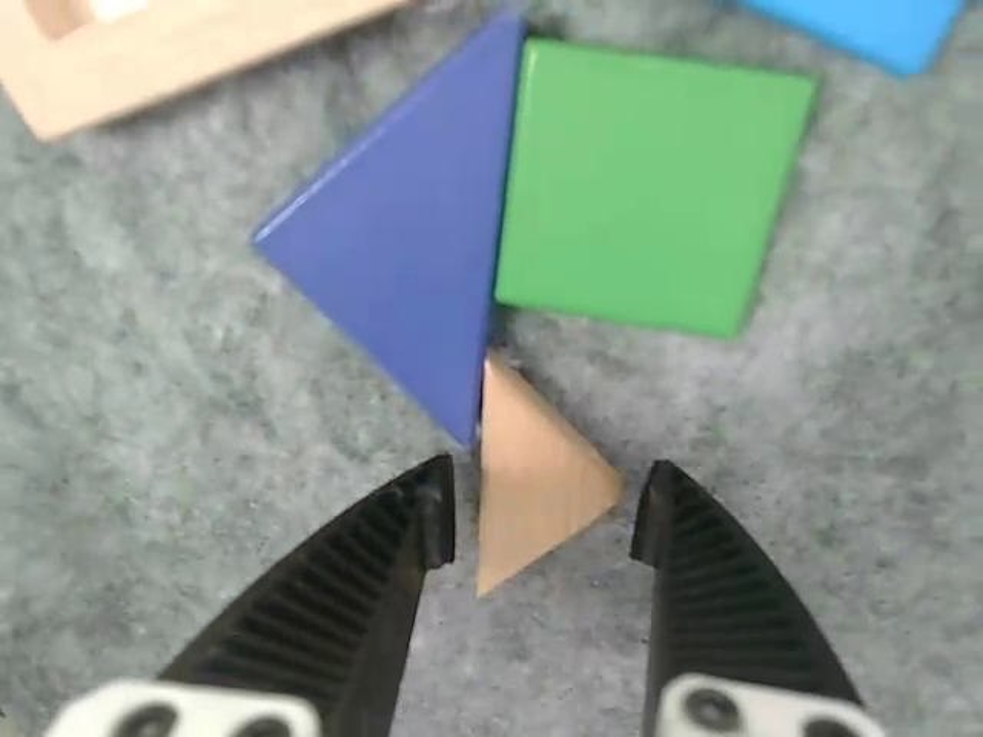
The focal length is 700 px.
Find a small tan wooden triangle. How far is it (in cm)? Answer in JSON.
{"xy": [530, 461], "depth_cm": 11.3}
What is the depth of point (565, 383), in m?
0.114
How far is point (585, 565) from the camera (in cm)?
13.2
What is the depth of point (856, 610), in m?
0.130
